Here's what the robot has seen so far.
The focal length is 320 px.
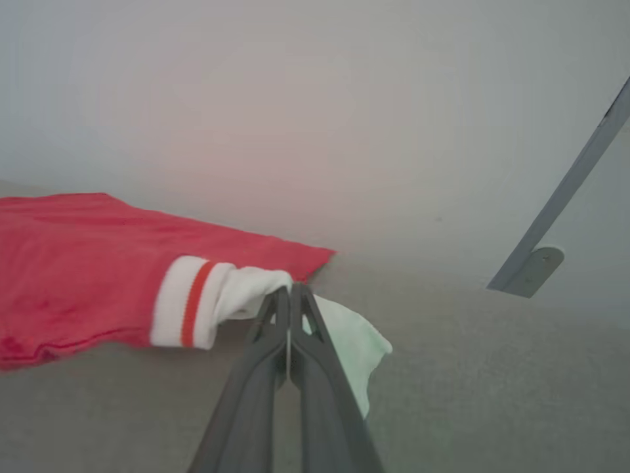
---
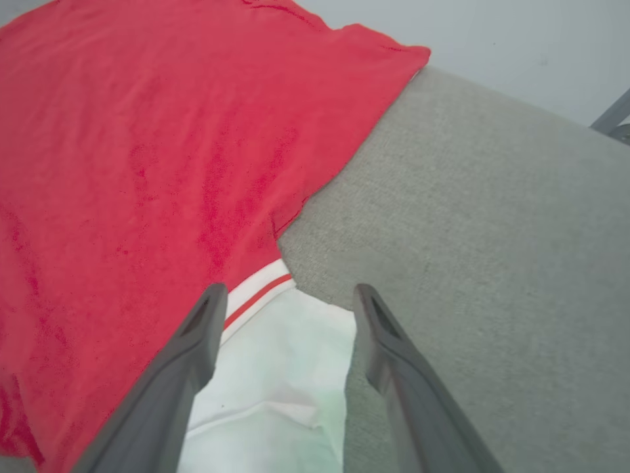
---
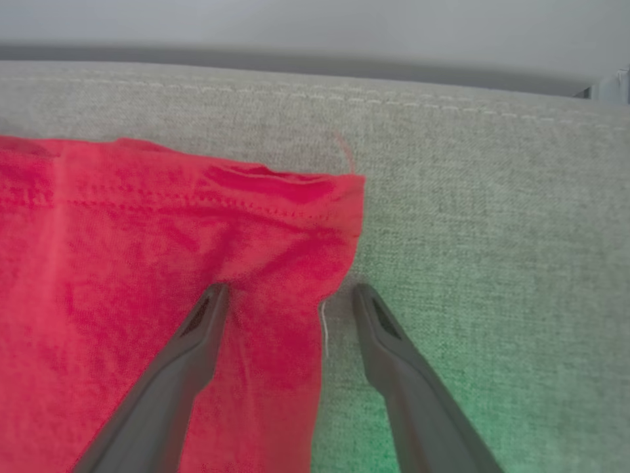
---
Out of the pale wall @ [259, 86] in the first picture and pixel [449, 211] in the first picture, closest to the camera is the pale wall @ [259, 86] in the first picture.
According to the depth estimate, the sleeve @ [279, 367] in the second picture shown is 17.4 cm from the camera.
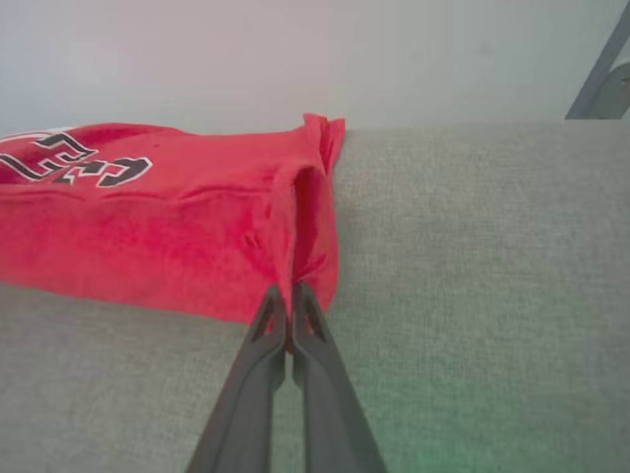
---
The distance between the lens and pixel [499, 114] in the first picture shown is 36.3 cm.
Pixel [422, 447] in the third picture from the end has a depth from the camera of 6.0 cm.
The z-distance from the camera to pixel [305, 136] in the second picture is 24.6 cm.
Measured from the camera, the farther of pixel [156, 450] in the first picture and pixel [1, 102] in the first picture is pixel [1, 102] in the first picture.
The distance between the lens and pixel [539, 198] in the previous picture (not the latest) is 13.1 cm.
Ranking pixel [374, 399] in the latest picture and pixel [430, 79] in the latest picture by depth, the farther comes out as pixel [430, 79] in the latest picture.
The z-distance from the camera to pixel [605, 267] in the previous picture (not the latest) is 12.7 cm.
